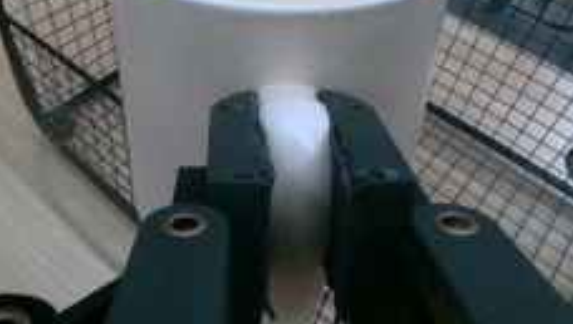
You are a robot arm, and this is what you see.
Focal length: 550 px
Q1. At which pixel can you see the white handle, and how far away, in mm?
A1. column 292, row 182, 82 mm

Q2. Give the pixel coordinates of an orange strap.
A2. Orange strap not found

